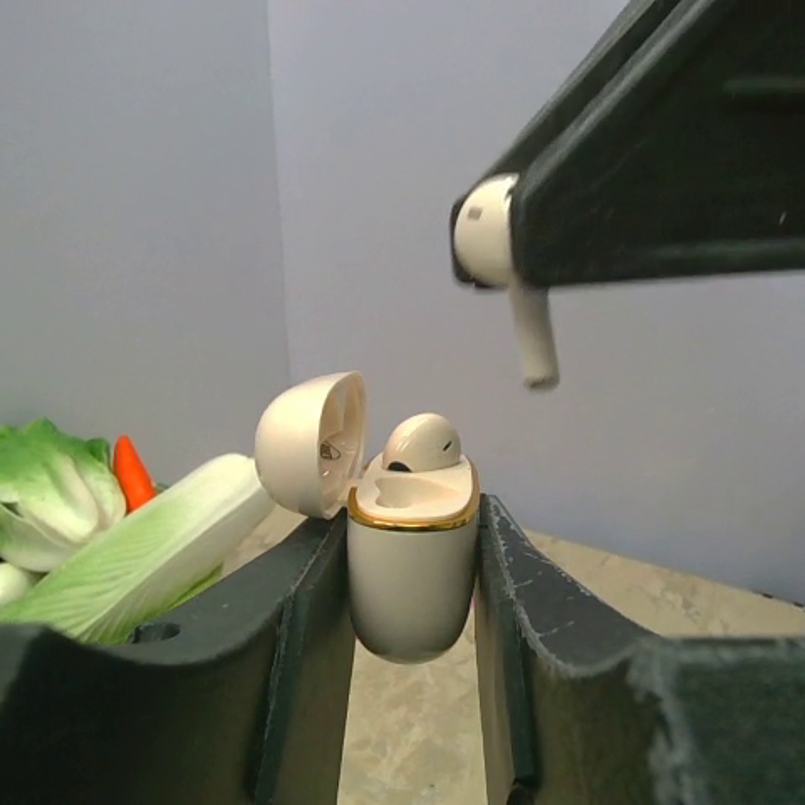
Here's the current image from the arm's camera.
### I'd like the distance from the camera to the lid @ (311, 431). [centimetres]
10

### Would you say the earbud @ (426, 443) is wider than 3 centimeters? (Y/N)
N.

### Need the farther of the charging case and the earbud @ (426, 443) from the camera.
earbud

